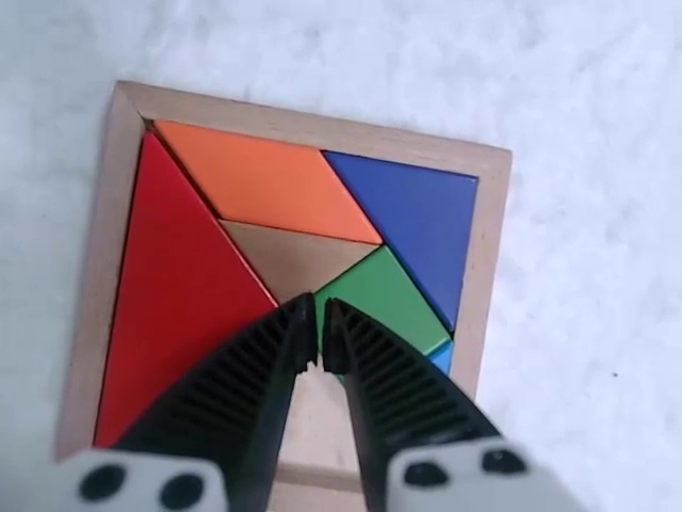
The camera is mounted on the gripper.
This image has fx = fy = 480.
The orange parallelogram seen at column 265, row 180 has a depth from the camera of 14.3 cm.
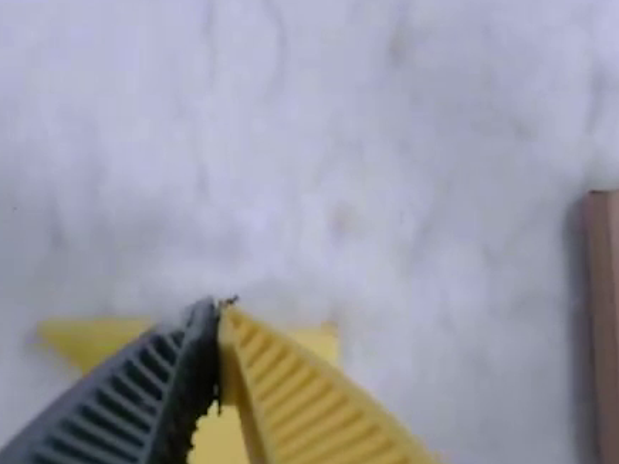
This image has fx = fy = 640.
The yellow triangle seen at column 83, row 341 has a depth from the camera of 14.5 cm.
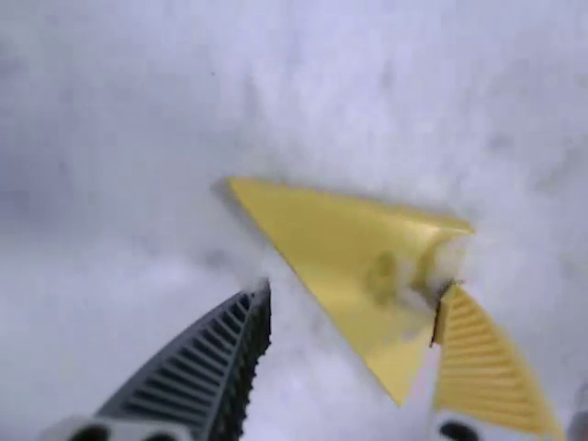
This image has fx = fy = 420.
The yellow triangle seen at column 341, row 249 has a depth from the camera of 12.6 cm.
